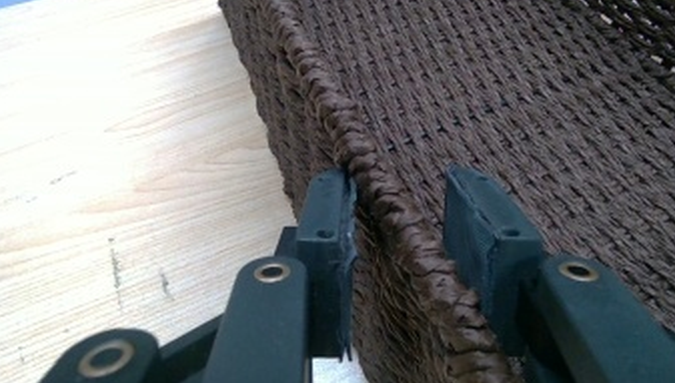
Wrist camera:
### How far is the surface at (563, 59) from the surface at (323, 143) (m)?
They're about 0.218 metres apart.

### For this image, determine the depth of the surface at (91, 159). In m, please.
The depth is 0.252 metres.

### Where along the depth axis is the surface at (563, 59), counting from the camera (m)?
The surface at (563, 59) sits about 0.269 metres away.

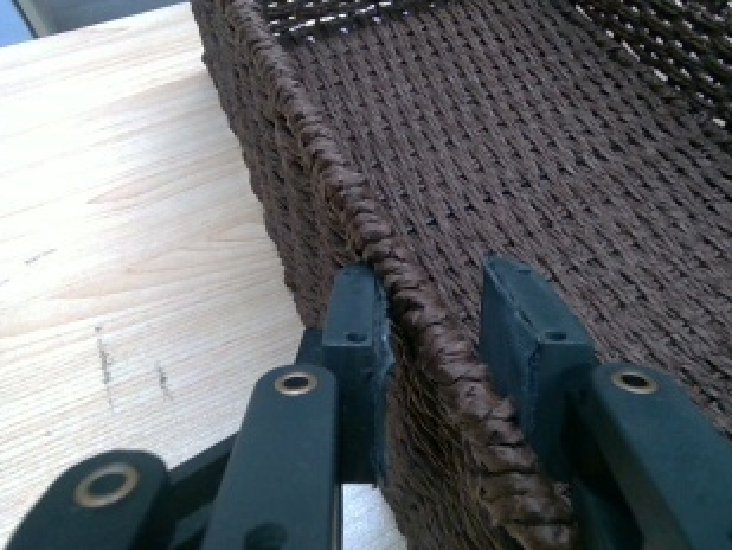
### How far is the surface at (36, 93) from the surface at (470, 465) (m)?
They're about 0.357 metres apart.

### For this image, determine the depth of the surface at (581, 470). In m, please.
The depth is 0.071 metres.

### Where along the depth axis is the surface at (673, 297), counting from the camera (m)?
The surface at (673, 297) sits about 0.209 metres away.

